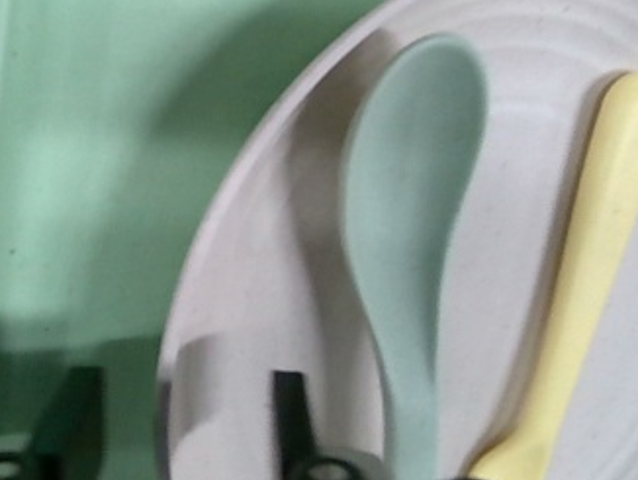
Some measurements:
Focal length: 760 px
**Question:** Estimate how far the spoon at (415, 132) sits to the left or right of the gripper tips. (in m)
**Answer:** right 0.049 metres

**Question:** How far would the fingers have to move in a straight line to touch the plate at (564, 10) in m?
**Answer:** 0.135 metres

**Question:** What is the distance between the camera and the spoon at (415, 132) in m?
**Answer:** 0.161 metres

